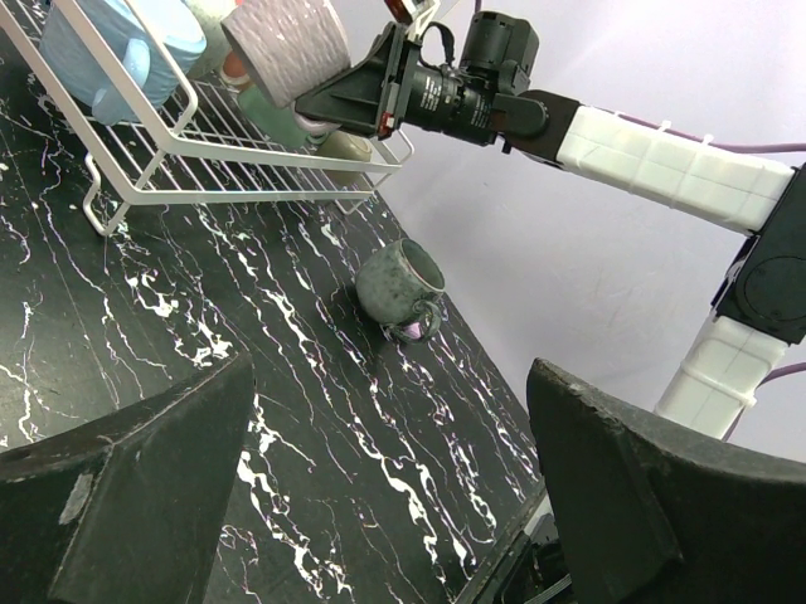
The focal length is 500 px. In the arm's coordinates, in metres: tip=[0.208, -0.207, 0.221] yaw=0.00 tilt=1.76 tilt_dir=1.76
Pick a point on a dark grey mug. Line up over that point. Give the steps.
Dark grey mug: pixel (401, 282)
Going straight down, the gripper lands at: (83, 598)
Error right in the picture ≈ 0.140 m
Error up in the picture ≈ 0.354 m
Picture right, in the arm's axes = (cos(yaw), sin(yaw)) = (cos(0.00), sin(0.00)) = (1.000, 0.000)
Picture up, in the arm's axes = (-sin(yaw), cos(yaw)) = (0.000, 1.000)
Move = error right * picture right + error up * picture up = 0.140 * (1.000, 0.000) + 0.354 * (0.000, 1.000) = (0.140, 0.354) m
Target = tip + move = (0.208, -0.207) + (0.140, 0.354) = (0.348, 0.147) m
Distance to move = sqrt(0.140^2 + 0.354^2) = 0.381 m
Lined up before moving (within 0.02 m)? 0.381 >= 0.02, so no
